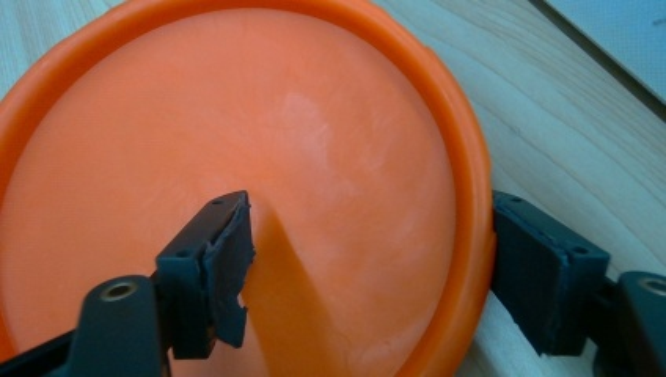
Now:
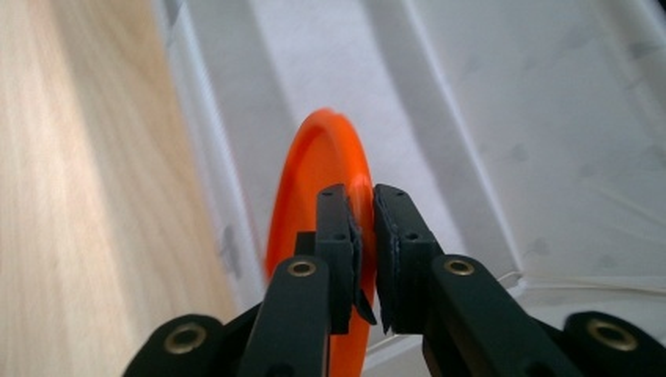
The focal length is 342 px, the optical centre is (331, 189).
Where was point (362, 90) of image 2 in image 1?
out of view
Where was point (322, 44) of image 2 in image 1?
out of view
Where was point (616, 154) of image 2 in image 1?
out of view
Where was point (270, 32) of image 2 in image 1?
out of view
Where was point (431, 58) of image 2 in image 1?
out of view
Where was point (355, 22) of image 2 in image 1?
out of view
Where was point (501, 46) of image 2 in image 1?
out of view
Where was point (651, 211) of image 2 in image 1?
out of view
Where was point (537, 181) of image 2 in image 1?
out of view
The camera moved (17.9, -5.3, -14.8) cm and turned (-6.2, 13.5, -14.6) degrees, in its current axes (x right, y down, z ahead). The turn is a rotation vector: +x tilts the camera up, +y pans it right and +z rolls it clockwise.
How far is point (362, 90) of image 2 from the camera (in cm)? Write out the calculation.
Match in image 1: out of view, so can't triangulate
Depth by eye ≈ 36.0 cm
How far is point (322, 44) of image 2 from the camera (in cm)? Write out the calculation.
Match in image 1: out of view, so can't triangulate
Depth by eye ≈ 36.2 cm
